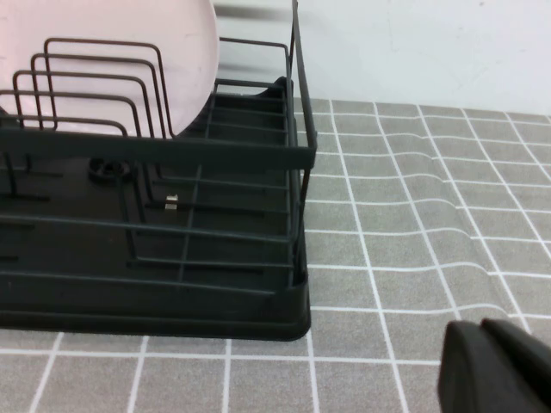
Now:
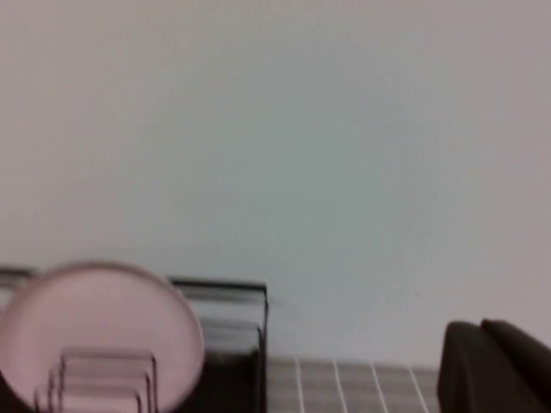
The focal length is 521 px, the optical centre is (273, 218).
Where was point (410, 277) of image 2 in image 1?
out of view
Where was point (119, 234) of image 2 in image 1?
out of view
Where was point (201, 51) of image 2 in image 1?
out of view
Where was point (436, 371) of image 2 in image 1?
[492, 113]
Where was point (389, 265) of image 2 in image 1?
out of view
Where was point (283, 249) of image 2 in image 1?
out of view
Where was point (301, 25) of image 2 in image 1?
out of view
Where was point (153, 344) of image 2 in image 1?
[156, 35]
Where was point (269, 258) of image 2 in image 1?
out of view
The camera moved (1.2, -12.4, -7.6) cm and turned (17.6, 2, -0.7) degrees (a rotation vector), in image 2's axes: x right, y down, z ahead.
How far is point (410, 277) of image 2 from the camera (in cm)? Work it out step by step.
Same point in image 1: out of view, so can't triangulate
Estimated depth ≈ 59.5 cm
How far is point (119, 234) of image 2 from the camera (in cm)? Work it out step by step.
Same point in image 1: out of view, so can't triangulate
Estimated depth ≈ 58.3 cm
